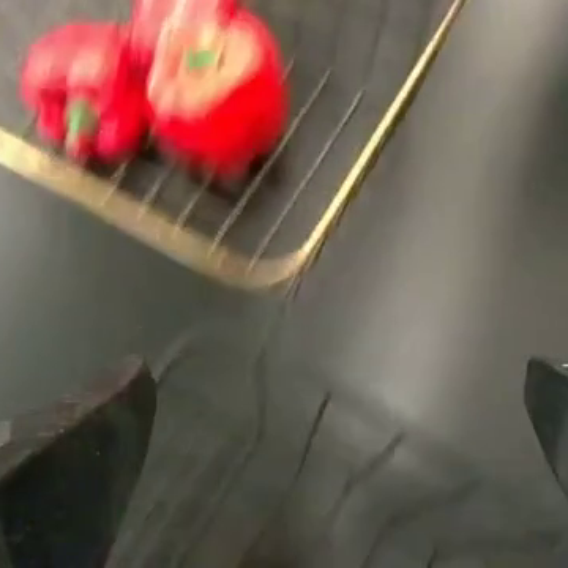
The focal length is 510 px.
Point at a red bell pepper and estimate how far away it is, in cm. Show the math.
Pixel: (215, 89)
Edges: (152, 106), (284, 88)
Apparent span = √((284 - 152)² + (106 - 88)²) = 133 px
Physical span ≈ 7.5 cm
Distance from the camera = focal length · physical span / apparent span = 510 · 7.5 / 133 = 28.8 cm
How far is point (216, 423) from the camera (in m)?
0.292
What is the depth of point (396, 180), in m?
0.329
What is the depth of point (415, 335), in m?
0.301
